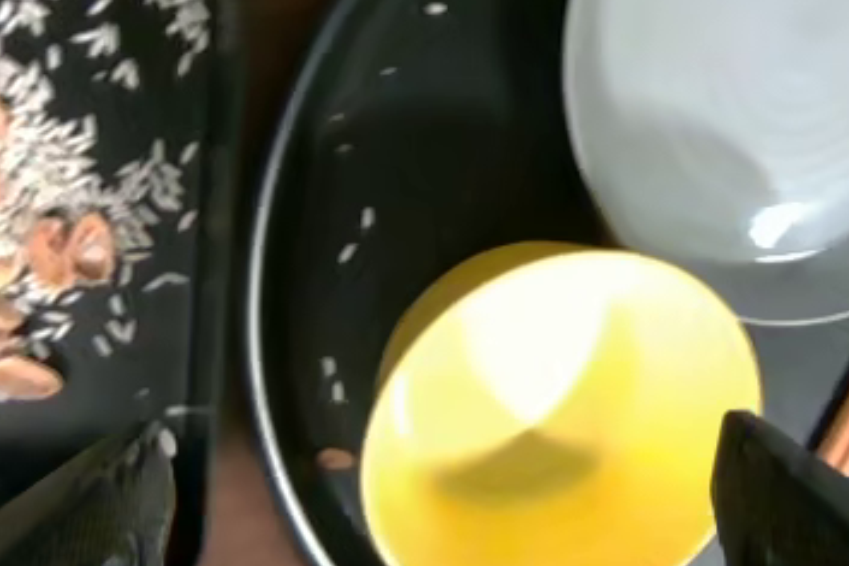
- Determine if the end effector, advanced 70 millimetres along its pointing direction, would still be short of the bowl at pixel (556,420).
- Yes
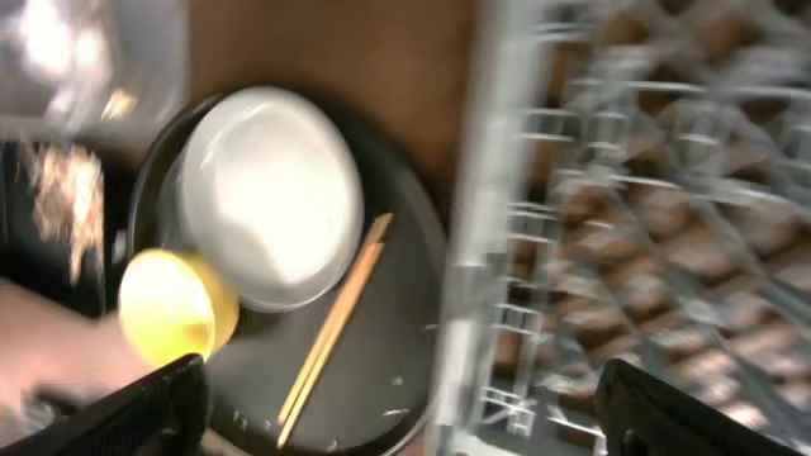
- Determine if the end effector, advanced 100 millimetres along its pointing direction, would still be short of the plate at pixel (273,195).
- Yes
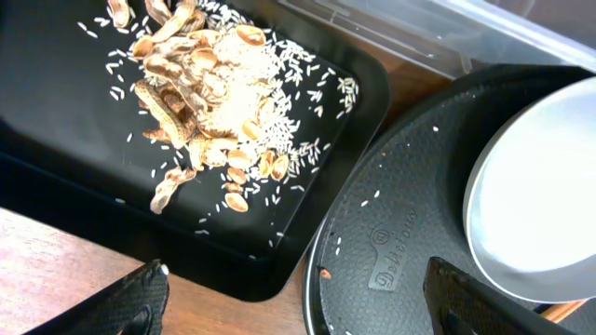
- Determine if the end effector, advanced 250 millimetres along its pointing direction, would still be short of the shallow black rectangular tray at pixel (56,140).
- No
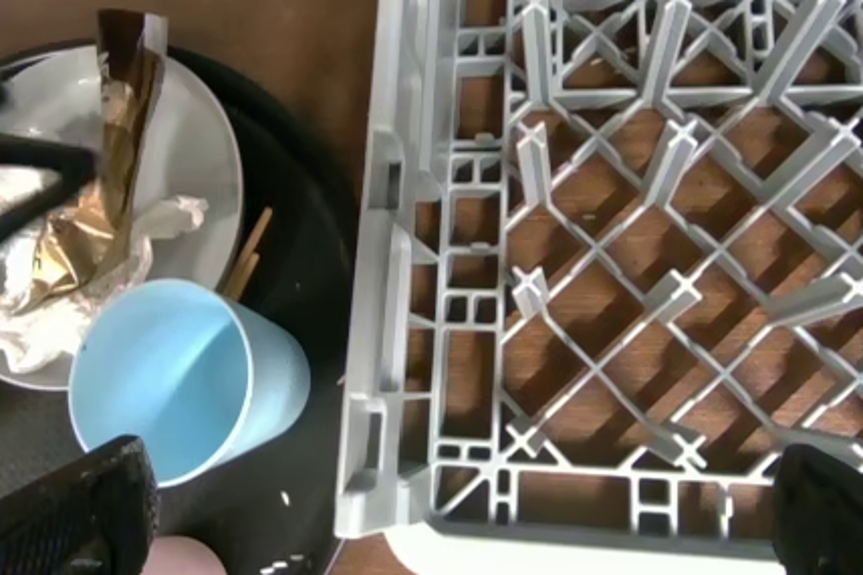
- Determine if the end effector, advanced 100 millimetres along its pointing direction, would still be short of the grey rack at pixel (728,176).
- Yes
